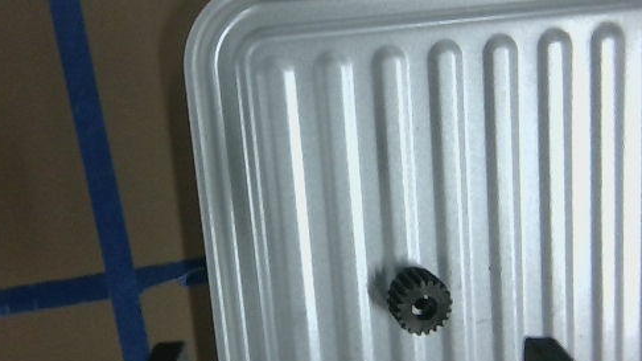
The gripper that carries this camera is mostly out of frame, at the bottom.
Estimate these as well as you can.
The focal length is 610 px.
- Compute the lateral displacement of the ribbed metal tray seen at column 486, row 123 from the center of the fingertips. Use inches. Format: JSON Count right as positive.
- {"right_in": 2.1}
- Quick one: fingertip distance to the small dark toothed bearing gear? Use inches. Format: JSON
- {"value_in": 2.8}
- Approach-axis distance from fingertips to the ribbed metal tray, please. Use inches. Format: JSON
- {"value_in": 2.8}
